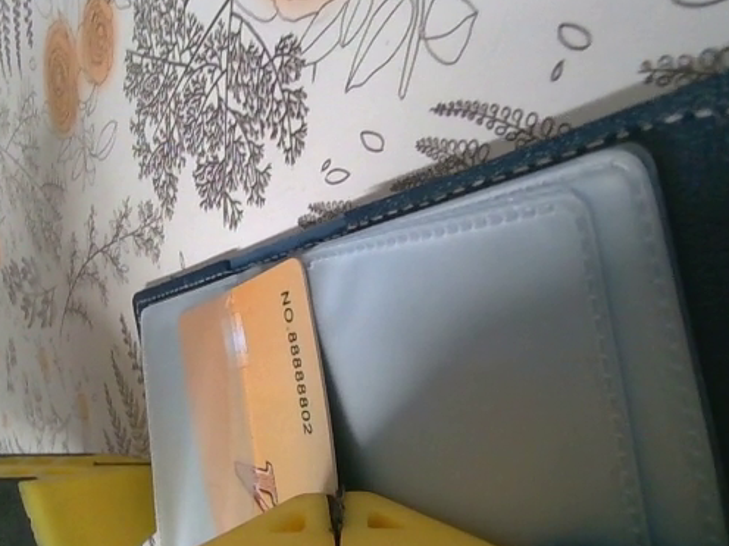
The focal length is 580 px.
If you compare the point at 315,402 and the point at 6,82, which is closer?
the point at 315,402

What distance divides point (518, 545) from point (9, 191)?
11.94 inches

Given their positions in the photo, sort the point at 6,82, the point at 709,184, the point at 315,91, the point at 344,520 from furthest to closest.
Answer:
1. the point at 6,82
2. the point at 315,91
3. the point at 344,520
4. the point at 709,184

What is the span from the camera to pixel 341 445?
9.4cm

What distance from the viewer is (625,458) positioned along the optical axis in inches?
2.41

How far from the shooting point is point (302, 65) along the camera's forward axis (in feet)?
0.345

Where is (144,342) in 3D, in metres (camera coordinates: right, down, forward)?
(-0.059, 0.019, 0.151)

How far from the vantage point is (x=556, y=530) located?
6.8 centimetres

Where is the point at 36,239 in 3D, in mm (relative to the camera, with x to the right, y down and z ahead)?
(-152, -15, 256)

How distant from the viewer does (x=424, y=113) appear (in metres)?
0.086

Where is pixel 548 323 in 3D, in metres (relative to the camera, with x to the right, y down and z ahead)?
(0.021, 0.006, 0.067)

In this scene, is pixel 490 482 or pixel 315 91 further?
pixel 315 91

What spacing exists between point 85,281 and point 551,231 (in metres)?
0.190

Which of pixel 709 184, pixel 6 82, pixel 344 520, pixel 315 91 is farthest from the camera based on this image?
pixel 6 82

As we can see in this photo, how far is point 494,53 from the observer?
0.077m

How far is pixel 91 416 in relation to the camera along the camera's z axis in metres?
0.224

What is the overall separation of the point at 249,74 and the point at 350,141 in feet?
0.112

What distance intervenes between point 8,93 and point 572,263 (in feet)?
0.945

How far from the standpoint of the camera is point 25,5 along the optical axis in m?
0.227

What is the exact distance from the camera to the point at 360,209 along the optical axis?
0.092 meters

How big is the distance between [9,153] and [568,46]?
28.8cm

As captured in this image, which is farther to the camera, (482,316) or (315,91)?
(315,91)

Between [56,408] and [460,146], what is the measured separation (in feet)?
0.841
